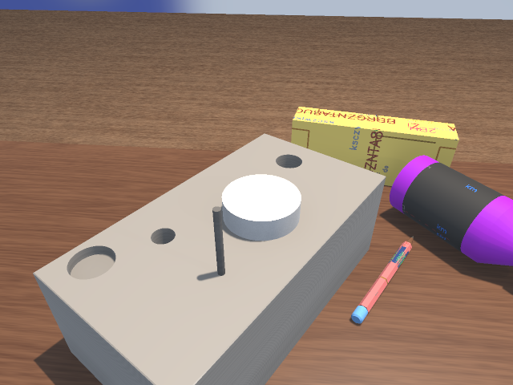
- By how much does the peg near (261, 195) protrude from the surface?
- 1.5 centimetres.
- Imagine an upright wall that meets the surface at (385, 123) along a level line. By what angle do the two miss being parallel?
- 90 deg.
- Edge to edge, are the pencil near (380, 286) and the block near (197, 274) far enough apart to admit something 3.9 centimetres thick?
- No.
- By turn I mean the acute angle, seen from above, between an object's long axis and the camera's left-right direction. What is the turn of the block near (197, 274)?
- 52 deg.
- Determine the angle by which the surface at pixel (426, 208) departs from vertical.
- 9 deg.
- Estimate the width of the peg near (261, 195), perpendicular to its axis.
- 5.0 centimetres.
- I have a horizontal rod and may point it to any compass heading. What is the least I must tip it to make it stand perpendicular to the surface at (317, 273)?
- 0 deg.
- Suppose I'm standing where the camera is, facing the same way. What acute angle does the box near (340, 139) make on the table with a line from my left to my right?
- 16 deg.
